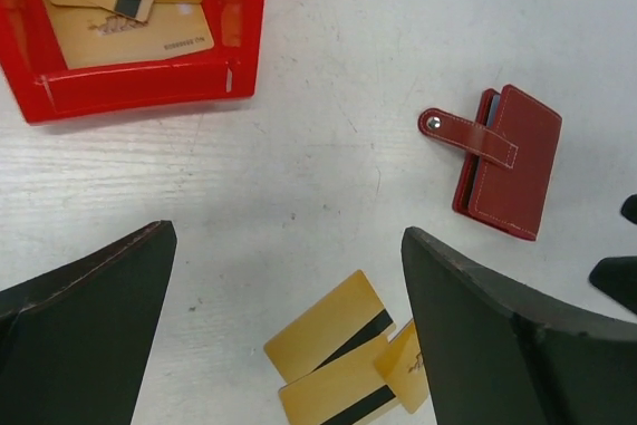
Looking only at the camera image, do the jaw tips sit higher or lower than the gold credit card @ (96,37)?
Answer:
lower
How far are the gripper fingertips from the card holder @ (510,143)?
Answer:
9.7 inches
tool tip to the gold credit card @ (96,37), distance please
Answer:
7.2 inches
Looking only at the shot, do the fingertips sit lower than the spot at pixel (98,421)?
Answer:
no
